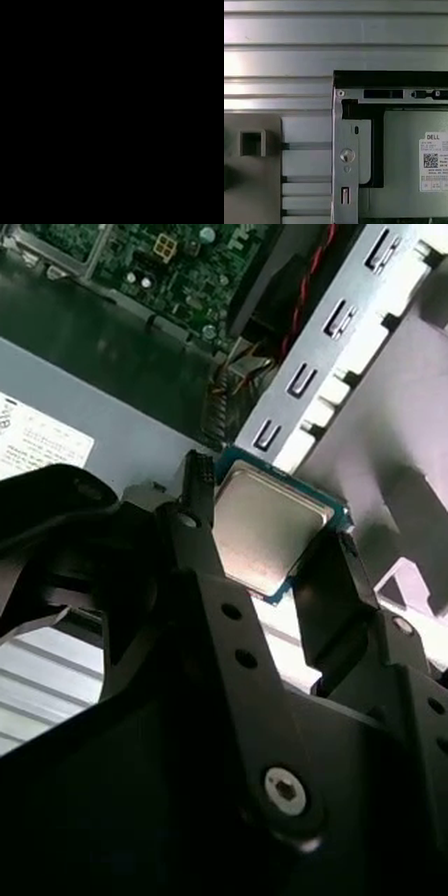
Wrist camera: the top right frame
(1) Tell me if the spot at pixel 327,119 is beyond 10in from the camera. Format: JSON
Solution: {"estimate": true}
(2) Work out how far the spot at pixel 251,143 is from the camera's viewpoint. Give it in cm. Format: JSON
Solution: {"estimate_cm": 34.9}
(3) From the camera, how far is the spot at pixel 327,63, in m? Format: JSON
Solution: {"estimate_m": 0.390}
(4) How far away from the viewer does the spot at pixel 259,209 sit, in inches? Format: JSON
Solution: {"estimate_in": 14.4}
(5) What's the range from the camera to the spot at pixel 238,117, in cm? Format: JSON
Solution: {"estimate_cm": 37.7}
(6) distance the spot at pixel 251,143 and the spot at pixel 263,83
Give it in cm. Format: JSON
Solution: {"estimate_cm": 7.9}
